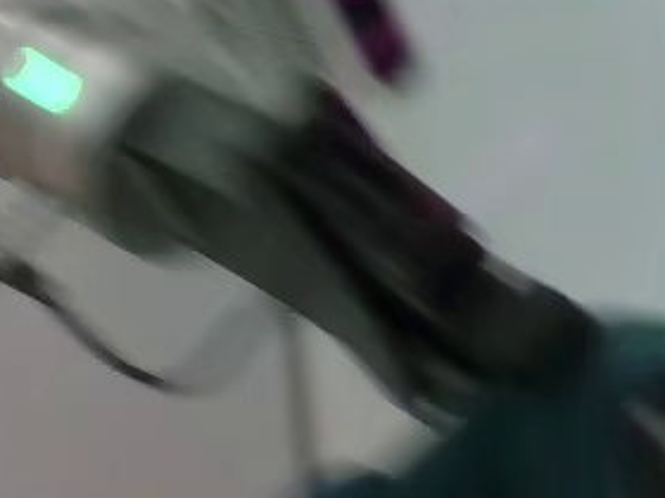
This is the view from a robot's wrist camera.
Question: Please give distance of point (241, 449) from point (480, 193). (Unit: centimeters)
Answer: Close to 61.3 cm.

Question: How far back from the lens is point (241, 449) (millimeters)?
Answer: About 1539 mm.

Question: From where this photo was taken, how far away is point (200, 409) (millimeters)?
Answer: About 1519 mm from the camera.

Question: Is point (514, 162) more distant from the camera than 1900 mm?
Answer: No.

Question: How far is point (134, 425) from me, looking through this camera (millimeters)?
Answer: Somewhere near 1509 mm.

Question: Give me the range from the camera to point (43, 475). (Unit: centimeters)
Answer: 150.2 cm.

